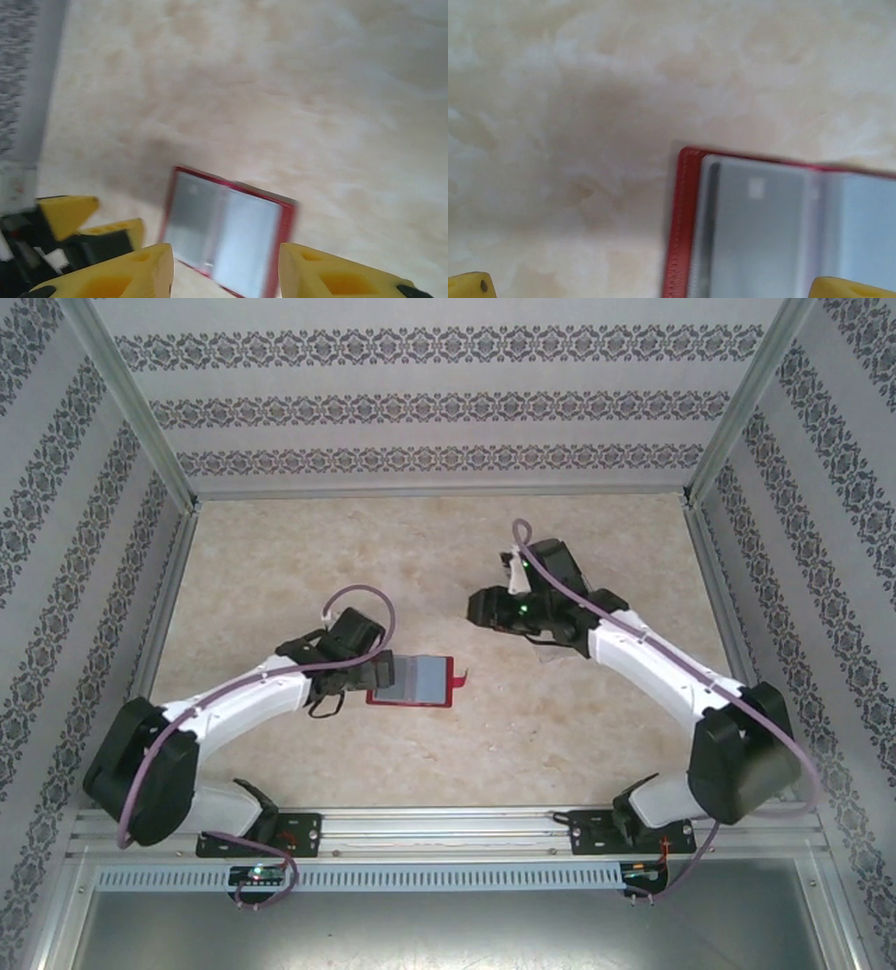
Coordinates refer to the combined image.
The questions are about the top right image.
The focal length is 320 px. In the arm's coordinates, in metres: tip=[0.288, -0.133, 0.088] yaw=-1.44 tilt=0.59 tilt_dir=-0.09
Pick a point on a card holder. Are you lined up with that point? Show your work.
Card holder: at (759, 261)
Spot straight below the gripper: (630, 257)
Offset right in the picture ≈ 0.070 m
Offset up in the picture ≈ -0.003 m
Picture right, in the arm's axes = (cos(yaw), sin(yaw)) = (cos(-1.44), sin(-1.44)) = (0.130, -0.991)
Picture up, in the arm's axes = (-sin(yaw), cos(yaw)) = (0.991, 0.130)
Move = offset right * picture right + offset up * picture up = 0.070 * (0.130, -0.991) + (-0.003) * (0.991, 0.130) = (0.006, -0.070) m
Target = tip + move = (0.288, -0.133) + (0.006, -0.070) = (0.294, -0.203) m
Length of the move = sqrt(0.006^2 + (-0.070)^2) = 0.070 m
Lined up (within 0.02 m)? 0.070 >= 0.02, so no
